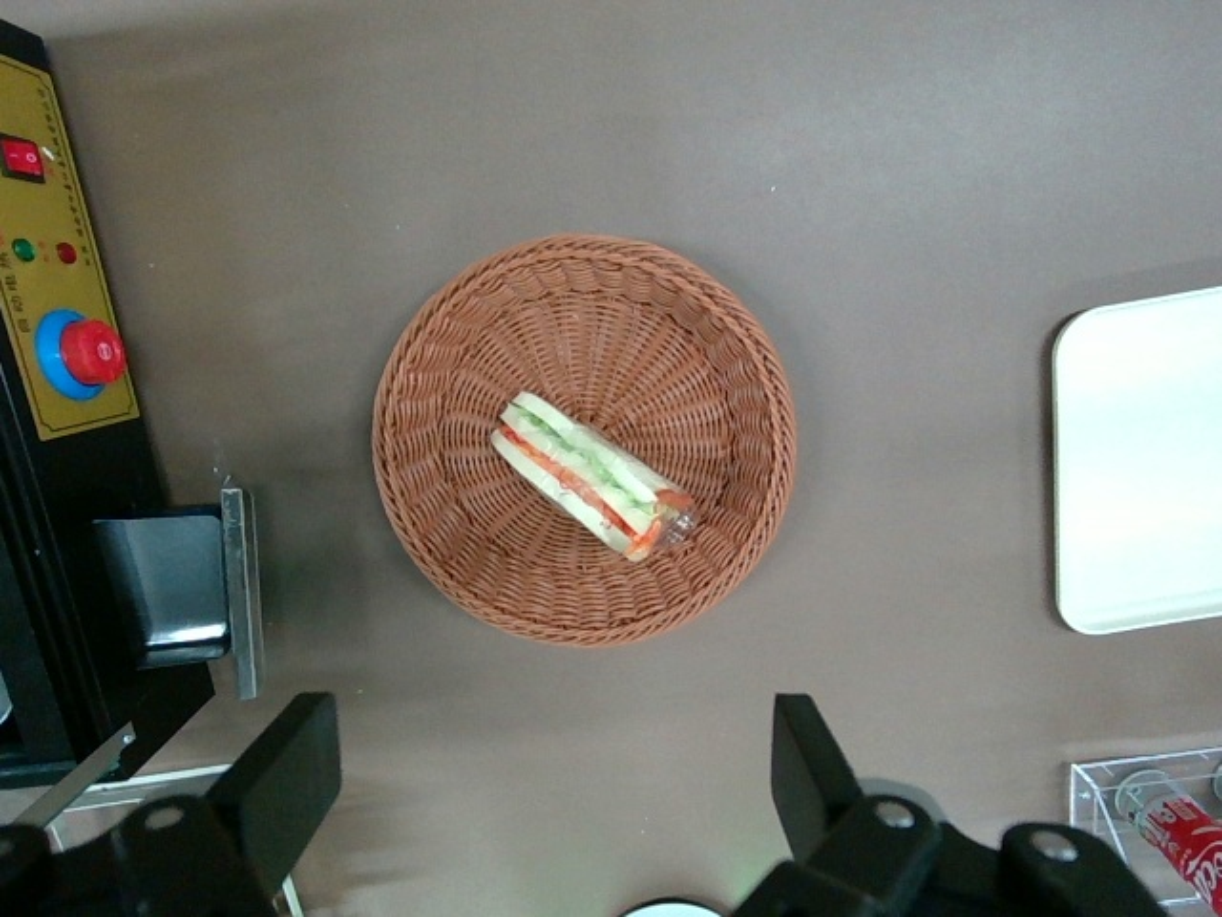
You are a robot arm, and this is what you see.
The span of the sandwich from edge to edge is five centimetres.
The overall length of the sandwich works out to seventeen centimetres.
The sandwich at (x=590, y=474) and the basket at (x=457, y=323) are fourteen centimetres apart.
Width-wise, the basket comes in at twenty-nine centimetres.
